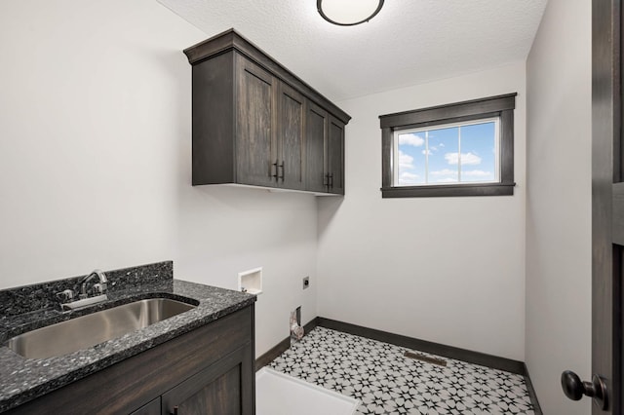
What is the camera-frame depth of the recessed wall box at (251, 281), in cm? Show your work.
Edges: (255, 268), (255, 294)
Physical size across the line of sight ~ 21.7 cm
Size in pixels = 294 - 268 = 26 px
Focal length ~ 280 px
Depth = focal length * physical size / size in pixels = 280 * 21.7 / 26 = 233.7 cm
